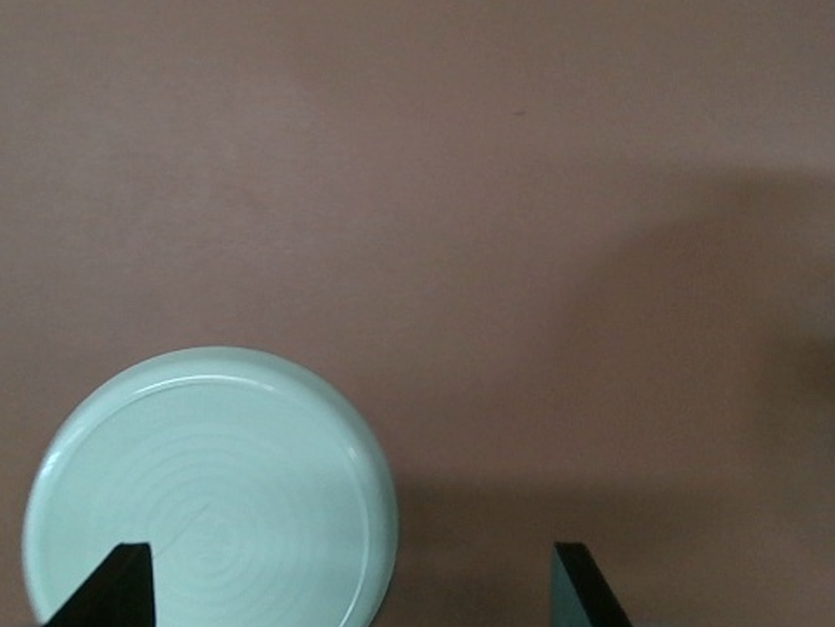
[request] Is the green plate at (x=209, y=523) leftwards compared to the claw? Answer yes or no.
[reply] Yes
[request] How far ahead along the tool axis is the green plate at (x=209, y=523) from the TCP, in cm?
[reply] 14.6 cm
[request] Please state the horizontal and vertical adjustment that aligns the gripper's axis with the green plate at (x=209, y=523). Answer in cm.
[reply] Left: 7.7 cm, down: 5.4 cm
